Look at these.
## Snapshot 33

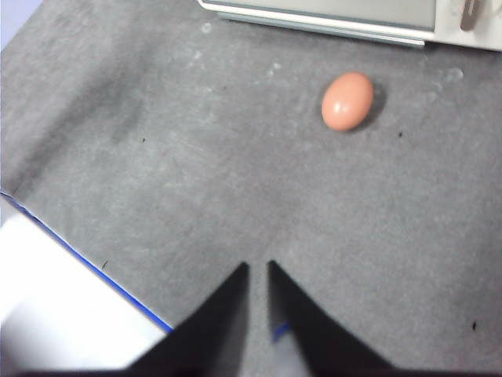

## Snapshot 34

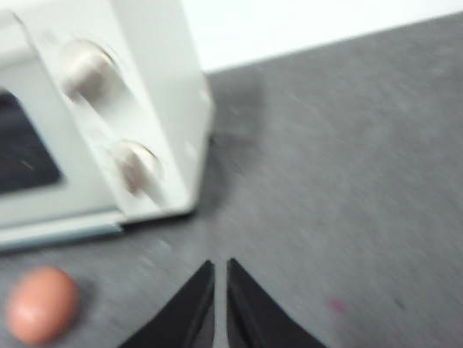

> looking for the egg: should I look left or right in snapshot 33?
right
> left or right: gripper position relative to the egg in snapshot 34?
right
